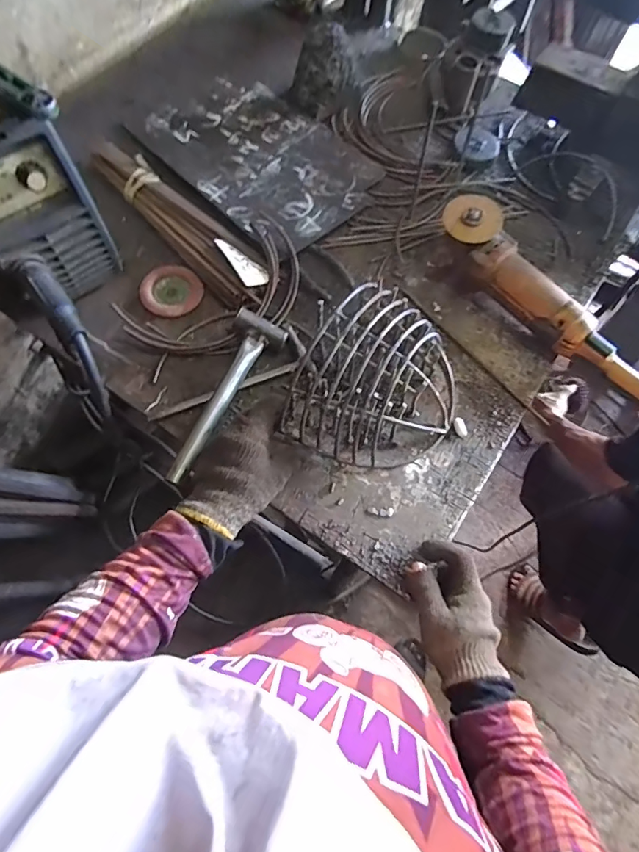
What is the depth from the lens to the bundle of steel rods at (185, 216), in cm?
69.3
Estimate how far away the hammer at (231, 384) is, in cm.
58.9
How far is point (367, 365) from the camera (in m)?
0.515
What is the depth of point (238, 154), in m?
0.768
